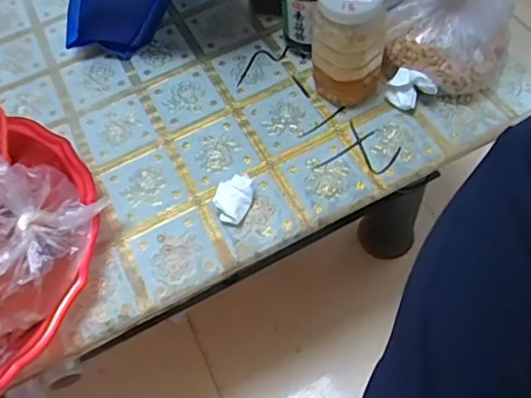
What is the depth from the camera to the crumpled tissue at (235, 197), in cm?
61.5
